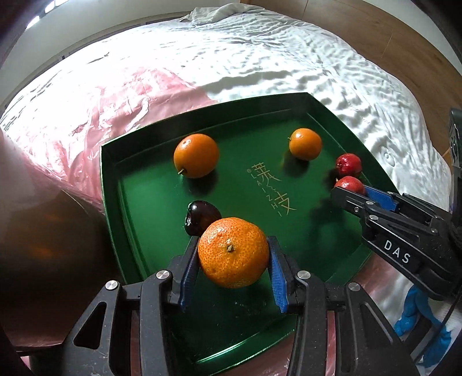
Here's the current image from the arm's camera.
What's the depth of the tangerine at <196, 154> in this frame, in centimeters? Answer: 14.2cm.
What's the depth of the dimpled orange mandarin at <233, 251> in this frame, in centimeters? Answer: 9.1cm.
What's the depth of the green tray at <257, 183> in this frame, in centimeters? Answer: 17.3cm.
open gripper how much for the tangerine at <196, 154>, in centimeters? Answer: 4.0cm.
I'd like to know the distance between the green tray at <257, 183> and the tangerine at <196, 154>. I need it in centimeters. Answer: 6.6cm.
